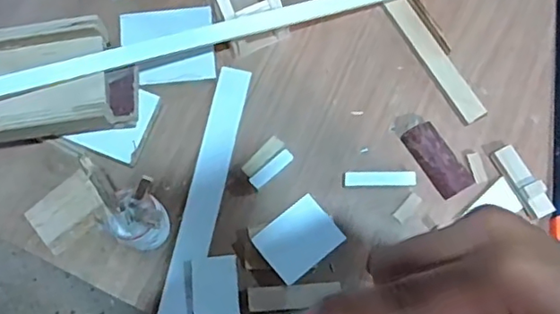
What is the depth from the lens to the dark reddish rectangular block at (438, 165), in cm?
72.8
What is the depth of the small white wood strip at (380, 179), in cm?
72.8
